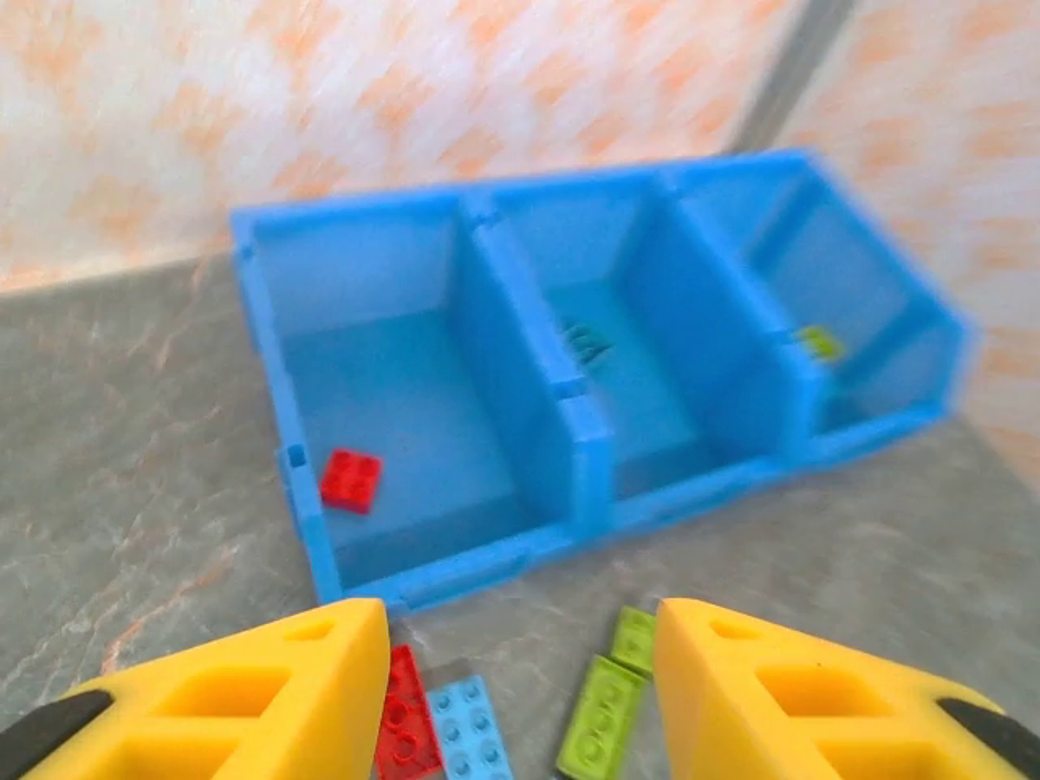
Determine the bigger item in real life: the bright blue rectangular plastic bin near (413, 316) or the small red studded plastic brick near (351, 472).
The bright blue rectangular plastic bin
Which direction in the image, down or up, should the bright blue rectangular plastic bin near (413, 316) be moved toward the small red studded plastic brick near (351, 472)?
Down
With the gripper camera fixed, should the small red studded plastic brick near (351, 472) be shifted right or left to centre it horizontally?
Right
